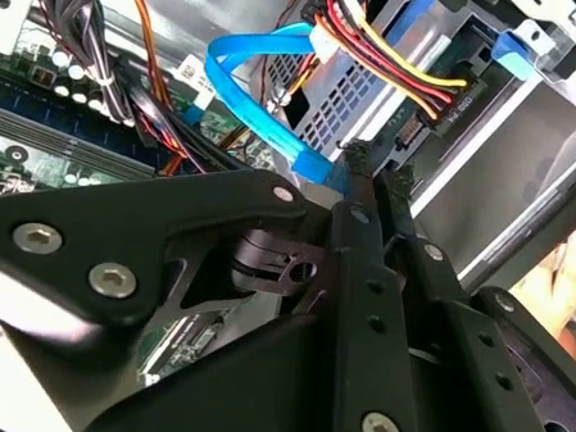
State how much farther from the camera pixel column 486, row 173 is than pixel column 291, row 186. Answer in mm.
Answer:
146
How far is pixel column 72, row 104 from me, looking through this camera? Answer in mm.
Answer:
291
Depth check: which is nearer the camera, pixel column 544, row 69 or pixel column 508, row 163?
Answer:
pixel column 544, row 69
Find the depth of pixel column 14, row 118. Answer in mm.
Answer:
270
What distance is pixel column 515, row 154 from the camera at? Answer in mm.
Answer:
251
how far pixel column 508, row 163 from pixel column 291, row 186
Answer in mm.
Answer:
176
